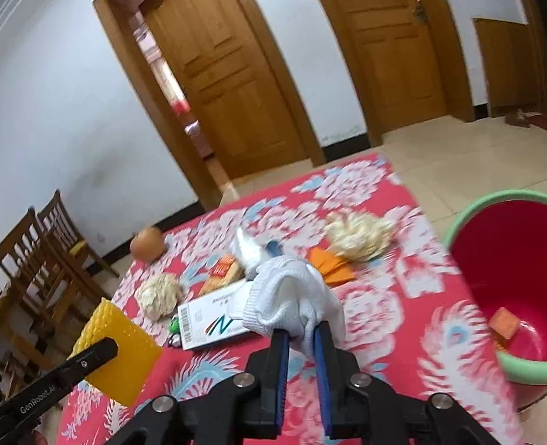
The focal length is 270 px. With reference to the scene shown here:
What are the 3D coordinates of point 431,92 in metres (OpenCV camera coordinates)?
(1.269, -1.149, 1.773)

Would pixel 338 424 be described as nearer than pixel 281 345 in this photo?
Yes

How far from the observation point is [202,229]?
495mm

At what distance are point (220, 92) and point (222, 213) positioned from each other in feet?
5.824

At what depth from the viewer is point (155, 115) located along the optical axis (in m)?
1.649

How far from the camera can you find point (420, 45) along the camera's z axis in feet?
5.130

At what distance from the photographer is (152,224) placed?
2123 millimetres

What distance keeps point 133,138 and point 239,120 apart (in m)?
0.834

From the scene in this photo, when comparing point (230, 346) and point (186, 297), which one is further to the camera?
point (186, 297)

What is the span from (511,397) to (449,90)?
2.392 metres

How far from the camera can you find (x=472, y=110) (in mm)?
1565

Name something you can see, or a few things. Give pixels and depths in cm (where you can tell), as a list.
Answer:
- box [211,320]: 24.3 cm
- bin [537,285]
- table [385,307]: 20.3 cm
- fruit [148,242]: 46.2 cm
- paper wad [159,294]: 31.5 cm

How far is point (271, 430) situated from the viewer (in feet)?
0.189

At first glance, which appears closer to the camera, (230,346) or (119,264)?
(230,346)

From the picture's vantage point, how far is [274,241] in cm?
30.2

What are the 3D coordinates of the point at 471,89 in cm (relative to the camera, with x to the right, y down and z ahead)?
(148.9, -113.6, 149.3)

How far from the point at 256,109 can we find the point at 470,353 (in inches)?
81.39

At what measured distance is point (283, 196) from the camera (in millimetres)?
454
